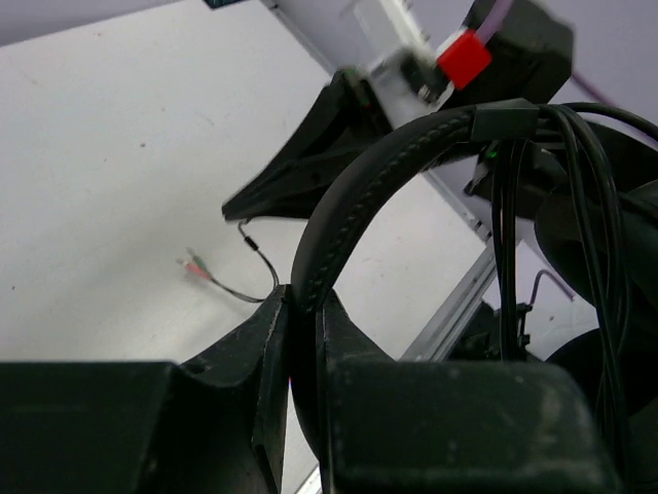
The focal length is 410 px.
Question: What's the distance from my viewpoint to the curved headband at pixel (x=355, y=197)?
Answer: Somewhere near 11.7 centimeters.

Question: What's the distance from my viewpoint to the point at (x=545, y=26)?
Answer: Somewhere near 23.5 centimeters.

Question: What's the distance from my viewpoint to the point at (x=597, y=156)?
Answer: Somewhere near 12.3 centimeters.

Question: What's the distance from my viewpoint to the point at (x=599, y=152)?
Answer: Somewhere near 12.3 centimeters.

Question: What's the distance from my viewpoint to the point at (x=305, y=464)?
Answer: Somewhere near 49.9 centimeters.

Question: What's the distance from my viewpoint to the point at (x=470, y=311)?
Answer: Somewhere near 68.3 centimeters.

